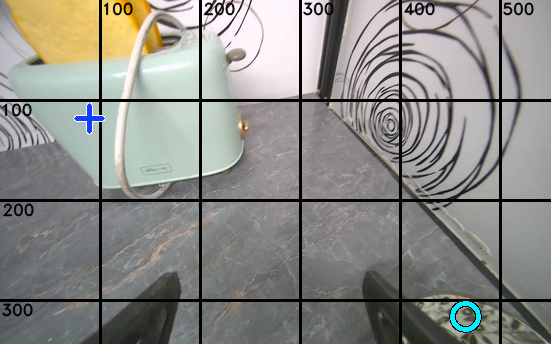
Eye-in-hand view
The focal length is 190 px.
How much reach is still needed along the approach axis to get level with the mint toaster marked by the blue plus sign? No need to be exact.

Measured along the approach axis, the fingertips are short of the mint toaster marked by the blue plus sign by 6 inches.

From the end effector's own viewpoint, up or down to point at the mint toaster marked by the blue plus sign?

Seen from the hand camera, aiming at the mint toaster marked by the blue plus sign calls for a shift up.

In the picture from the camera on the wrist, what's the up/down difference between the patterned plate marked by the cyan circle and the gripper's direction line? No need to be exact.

Aligning the fingers with the patterned plate marked by the cyan circle, as seen in the wrist camera, takes a vertical move of 2 inches down.

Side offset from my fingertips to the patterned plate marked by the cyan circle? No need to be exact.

Seen from the wrist camera, the patterned plate marked by the cyan circle is offset from the fingertips by 5 inches to the right.

